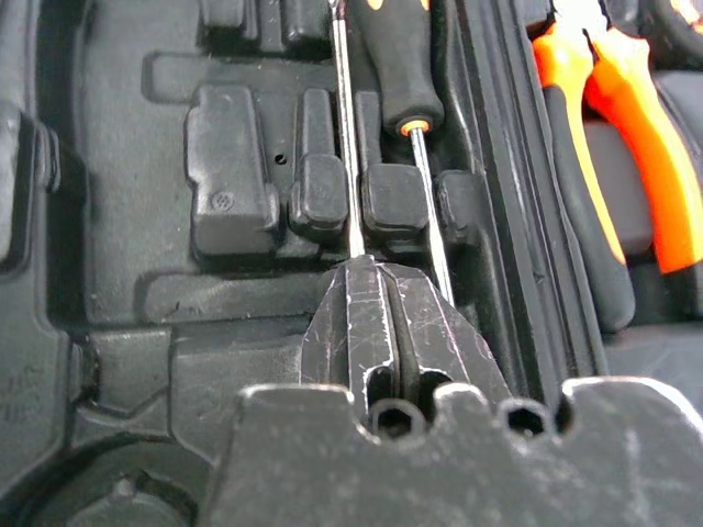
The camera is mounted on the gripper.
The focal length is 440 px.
Tell me the distance from the viewpoint to the screwdriver shaft near (346, 131). (Unit: mm) Number only.
127
Going by depth from the camera, is point (142, 129) the nearer one relative to point (192, 402)? (yes/no)
no
Any idea how far the screwdriver shaft near (346, 131) is from point (43, 68) (mm)? Number only.
83
